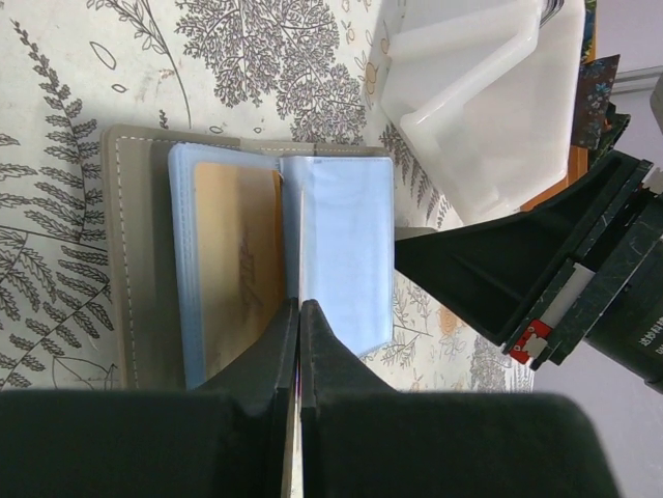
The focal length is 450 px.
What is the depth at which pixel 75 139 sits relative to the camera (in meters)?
0.117

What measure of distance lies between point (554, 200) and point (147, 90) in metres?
0.178

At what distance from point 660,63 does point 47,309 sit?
88.5cm

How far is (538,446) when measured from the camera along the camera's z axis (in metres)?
0.032

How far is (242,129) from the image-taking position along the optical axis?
169 millimetres

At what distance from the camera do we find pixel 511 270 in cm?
22.2

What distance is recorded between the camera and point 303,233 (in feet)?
0.550

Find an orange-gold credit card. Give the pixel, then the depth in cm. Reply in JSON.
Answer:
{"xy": [234, 244], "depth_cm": 13.5}

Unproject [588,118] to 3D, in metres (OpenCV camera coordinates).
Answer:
(0.267, -0.135, 0.475)

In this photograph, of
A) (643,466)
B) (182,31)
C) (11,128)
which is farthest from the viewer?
(643,466)

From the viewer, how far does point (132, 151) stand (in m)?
0.112

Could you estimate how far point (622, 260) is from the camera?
18.3 cm

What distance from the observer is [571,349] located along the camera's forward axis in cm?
18.9

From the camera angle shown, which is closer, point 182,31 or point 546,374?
point 182,31

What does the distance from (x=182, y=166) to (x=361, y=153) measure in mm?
138

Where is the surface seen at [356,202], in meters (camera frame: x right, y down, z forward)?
(0.011, -0.020, 0.195)

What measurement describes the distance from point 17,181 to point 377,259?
146mm

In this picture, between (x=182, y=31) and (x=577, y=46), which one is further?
(x=577, y=46)
